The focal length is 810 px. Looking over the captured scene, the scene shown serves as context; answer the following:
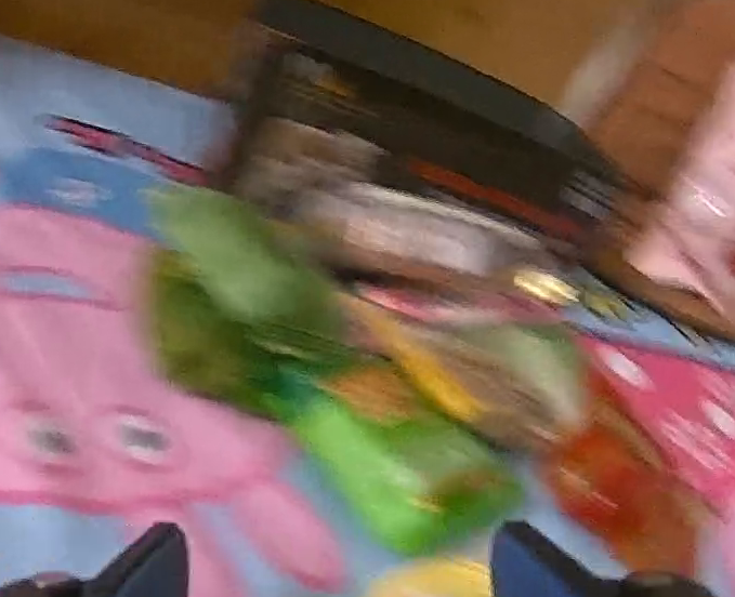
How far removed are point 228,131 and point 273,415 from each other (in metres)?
0.14

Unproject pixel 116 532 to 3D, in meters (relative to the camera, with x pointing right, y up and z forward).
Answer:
(-0.061, -0.057, 0.184)

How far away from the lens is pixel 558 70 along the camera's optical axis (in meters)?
0.54

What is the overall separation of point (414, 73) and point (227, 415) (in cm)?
27.6

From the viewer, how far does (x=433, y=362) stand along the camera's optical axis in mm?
247

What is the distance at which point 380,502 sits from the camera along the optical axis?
0.22 m

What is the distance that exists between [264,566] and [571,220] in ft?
0.83

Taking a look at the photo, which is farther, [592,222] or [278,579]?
[592,222]

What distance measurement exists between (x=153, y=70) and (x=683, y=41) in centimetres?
36.7

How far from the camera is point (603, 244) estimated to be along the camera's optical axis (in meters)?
0.55

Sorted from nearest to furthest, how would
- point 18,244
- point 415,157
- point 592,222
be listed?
1. point 18,244
2. point 415,157
3. point 592,222

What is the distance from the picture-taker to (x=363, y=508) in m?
0.22

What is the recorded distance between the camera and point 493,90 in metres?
0.46

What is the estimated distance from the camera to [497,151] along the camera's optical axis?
1.178ft

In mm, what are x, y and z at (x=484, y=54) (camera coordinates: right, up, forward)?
(79, 166, 525)

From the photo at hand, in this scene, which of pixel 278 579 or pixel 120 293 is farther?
pixel 120 293

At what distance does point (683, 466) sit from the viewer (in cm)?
34.0

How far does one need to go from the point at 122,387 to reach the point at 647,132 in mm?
468

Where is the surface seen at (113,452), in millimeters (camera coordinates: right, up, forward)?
(-68, -41, 204)

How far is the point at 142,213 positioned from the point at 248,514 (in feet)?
0.48

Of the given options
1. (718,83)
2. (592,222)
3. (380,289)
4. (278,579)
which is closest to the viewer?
(278,579)

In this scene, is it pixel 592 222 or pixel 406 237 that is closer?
pixel 406 237

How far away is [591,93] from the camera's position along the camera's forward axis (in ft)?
1.84
